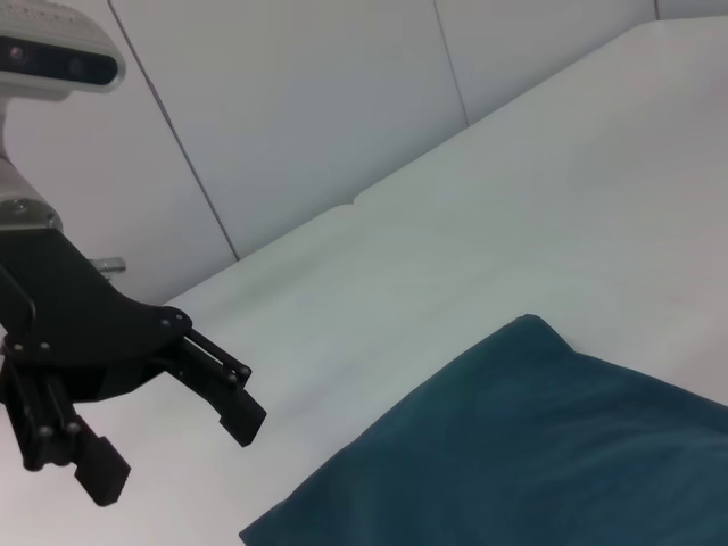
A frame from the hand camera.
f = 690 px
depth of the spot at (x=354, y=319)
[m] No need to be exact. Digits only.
0.61
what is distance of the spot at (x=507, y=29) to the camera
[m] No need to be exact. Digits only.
0.96
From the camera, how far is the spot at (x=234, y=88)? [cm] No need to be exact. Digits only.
79
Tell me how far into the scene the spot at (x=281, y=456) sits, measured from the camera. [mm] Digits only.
477
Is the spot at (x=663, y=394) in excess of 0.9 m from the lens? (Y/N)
N
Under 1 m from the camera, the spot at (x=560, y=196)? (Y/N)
Y
